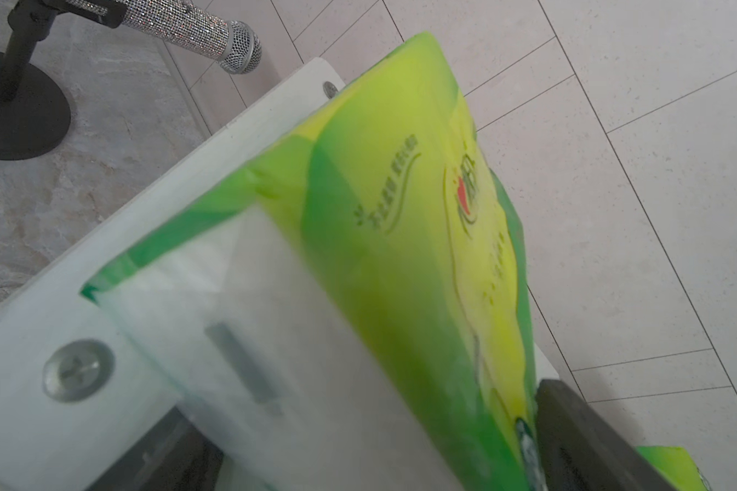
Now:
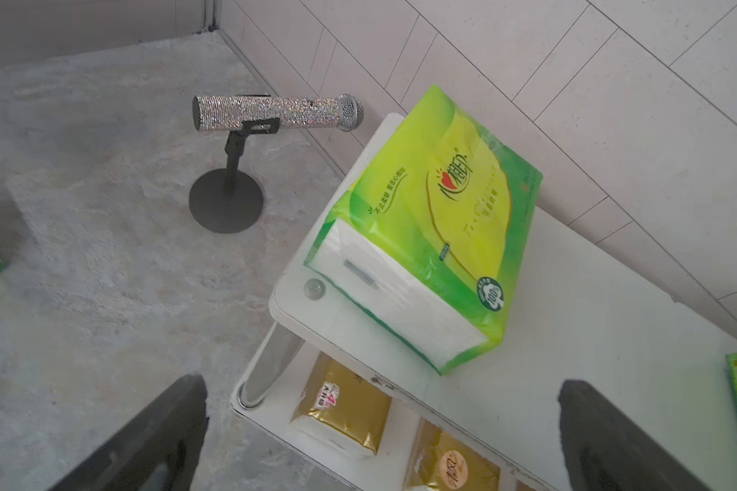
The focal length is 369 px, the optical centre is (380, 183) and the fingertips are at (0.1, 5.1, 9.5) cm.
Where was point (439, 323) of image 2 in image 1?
out of view
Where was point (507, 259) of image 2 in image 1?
[529, 372]
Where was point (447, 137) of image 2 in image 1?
[456, 117]
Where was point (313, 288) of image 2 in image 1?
[75, 369]
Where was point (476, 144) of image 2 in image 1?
[476, 149]
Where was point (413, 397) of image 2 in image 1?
out of view
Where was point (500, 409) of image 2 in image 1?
out of view
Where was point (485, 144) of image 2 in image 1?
[480, 153]
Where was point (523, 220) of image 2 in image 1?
[524, 296]
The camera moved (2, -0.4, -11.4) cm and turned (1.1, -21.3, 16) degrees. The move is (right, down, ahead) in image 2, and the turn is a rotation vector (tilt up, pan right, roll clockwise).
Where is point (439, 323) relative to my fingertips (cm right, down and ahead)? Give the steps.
In image 1: out of view, so can't triangulate
Depth ≈ 18.3 cm
Right of the camera ≈ 2.9 cm
Down from the camera ≈ 6.5 cm
Offset = (right, down, depth) - fingertips = (2.9, 6.5, 18.3) - (0.1, 5.1, 9.5) = (2.8, 1.4, 8.8) cm
Between the fingers? no
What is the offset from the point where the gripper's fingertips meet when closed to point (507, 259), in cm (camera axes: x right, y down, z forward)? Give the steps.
In image 1: (529, 372)
Lens distortion: small
With the camera's turn undone = (529, 372) rotated by (-1.1, 21.3, -16) degrees = (801, 355)
Disparity in x = 801 - 507 = 294 px
Pixels from centre = 801 - 380 = 421 px
Depth = (focal length × move right - pixels from centre × move ahead) / disparity = (369 × 2 - 421 × (-11.4)) / 294 = (738 - (-4799.4)) / 294 = 5537.4 / 294 = 18.8 cm
Right of the camera ≈ 6.5 cm
Down from the camera ≈ 3.6 cm
Offset = (right, down, depth) - fingertips = (6.5, 3.6, 18.8) - (0.1, 5.1, 9.5) = (6.4, -1.5, 9.3) cm
Between the fingers? no
